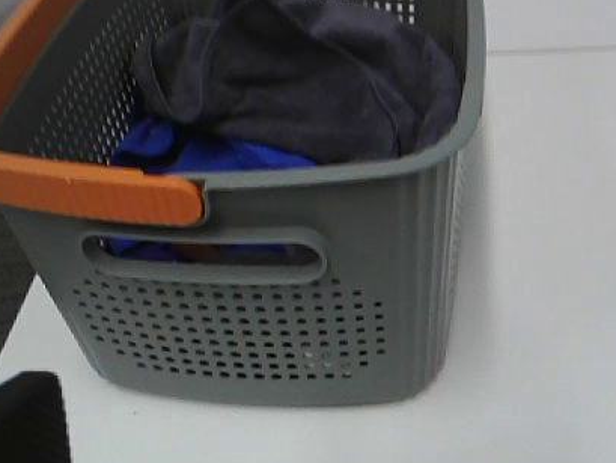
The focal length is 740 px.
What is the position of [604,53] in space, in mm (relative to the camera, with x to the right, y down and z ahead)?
(293, -175, 717)

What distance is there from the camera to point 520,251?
0.538 m

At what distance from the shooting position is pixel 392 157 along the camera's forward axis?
502 millimetres

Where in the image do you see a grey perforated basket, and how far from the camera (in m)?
[276, 306], 0.384 m

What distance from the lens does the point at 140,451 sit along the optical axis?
0.455 meters

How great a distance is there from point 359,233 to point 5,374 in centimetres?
29.4

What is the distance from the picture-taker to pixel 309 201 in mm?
327

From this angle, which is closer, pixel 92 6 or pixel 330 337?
pixel 330 337

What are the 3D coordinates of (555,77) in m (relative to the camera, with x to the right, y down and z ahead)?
(0.235, -0.147, 0.695)

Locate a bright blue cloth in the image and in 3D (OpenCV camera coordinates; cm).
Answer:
(186, 159), at (-8.7, -5.2, 54.0)

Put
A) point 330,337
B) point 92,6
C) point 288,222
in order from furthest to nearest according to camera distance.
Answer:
point 92,6
point 330,337
point 288,222

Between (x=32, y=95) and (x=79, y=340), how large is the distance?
14.5 centimetres

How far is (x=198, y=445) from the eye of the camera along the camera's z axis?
0.453 meters

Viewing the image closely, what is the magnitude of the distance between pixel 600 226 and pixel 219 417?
309 mm

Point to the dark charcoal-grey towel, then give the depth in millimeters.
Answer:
(297, 70), 531 millimeters

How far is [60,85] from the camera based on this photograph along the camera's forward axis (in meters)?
0.478

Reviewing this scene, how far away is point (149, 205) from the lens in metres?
0.330

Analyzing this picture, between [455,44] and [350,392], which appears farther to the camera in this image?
[455,44]

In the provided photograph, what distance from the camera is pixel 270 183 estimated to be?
31.5cm

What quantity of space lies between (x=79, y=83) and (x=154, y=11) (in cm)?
13.7
